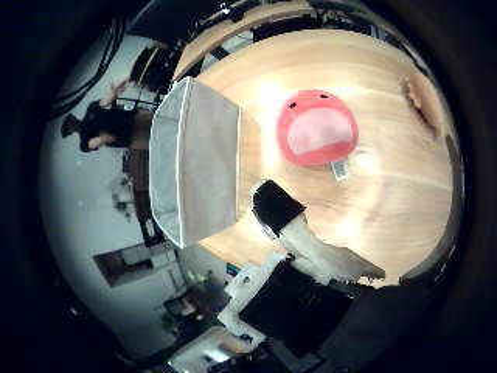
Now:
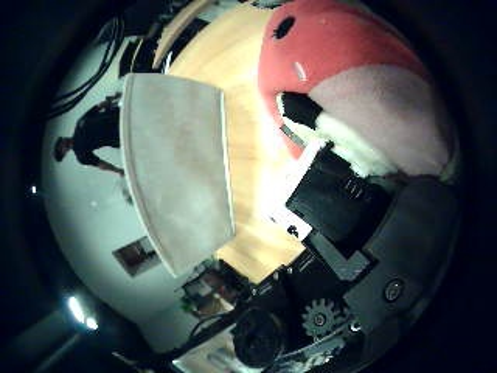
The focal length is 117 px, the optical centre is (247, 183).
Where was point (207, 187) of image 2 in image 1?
[225, 168]
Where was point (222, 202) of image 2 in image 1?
[232, 185]
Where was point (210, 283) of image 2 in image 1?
[193, 304]
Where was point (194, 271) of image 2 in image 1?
[178, 290]
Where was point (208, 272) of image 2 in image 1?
[192, 293]
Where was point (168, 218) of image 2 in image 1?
[196, 180]
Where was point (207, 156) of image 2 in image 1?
[228, 146]
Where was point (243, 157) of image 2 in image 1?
[251, 151]
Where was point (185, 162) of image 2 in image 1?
[215, 145]
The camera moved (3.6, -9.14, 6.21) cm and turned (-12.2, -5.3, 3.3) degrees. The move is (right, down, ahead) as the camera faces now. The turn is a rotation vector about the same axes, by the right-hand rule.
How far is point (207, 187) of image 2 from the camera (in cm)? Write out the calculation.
Match in image 1: (225, 168)
Lens distortion: small
Without the rotation = (225, 168) rotated by (12.2, 5.3, -3.3) degrees = (234, 143)
Disparity in y = 143 - 187 = -44 px
Pixels from centre = 143 - 183 = -40 px
Depth = (focal length * move down - pixels from centre * move ahead) / disparity = (117 * (-9.14) - (-40) * 6.21) / (-44) = (-1069.38 - (-248.4)) / (-44) = -820.98 / (-44) = 18.7 cm
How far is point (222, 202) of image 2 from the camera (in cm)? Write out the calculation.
Match in image 1: (232, 185)
Lens distortion: small
Without the rotation = (232, 185) rotated by (12.2, 5.3, -3.3) degrees = (242, 160)
Disparity in y = 160 - 202 = -42 px
Pixels from centre = 160 - 183 = -23 px
Depth = (focal length * move down - pixels from centre * move ahead) / disparity = (117 * (-9.14) - (-23) * 6.21) / (-42) = (-1069.38 - (-142.83)) / (-42) = -926.55 / (-42) = 22.1 cm
